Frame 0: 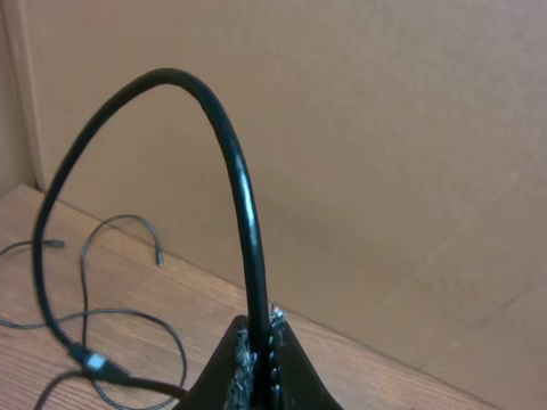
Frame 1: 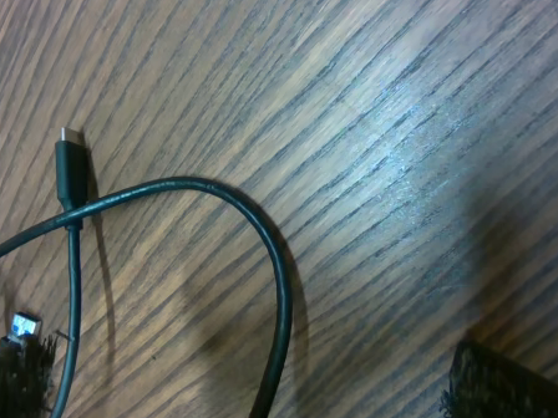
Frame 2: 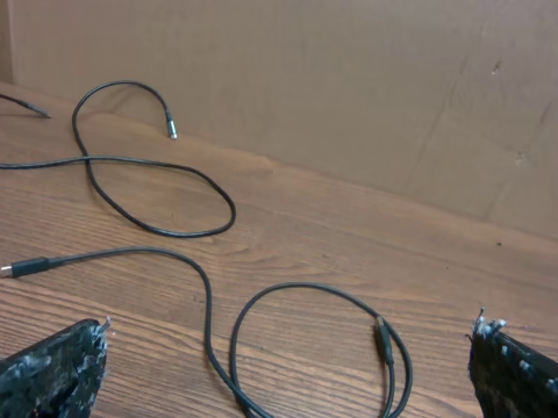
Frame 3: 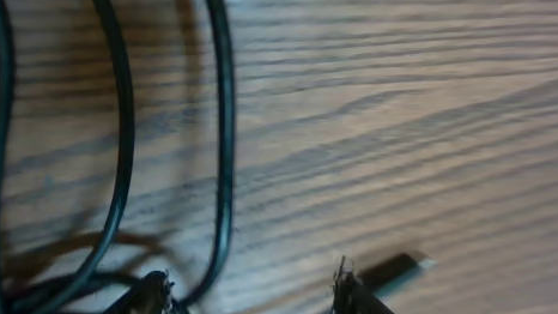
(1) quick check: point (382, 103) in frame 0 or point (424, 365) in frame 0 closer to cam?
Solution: point (382, 103) in frame 0
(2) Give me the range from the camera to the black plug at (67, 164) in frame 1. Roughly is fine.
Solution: 15 cm
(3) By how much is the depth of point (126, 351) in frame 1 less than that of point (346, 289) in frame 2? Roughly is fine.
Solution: 23 cm
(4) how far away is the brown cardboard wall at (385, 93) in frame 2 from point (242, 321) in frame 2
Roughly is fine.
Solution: 41 cm
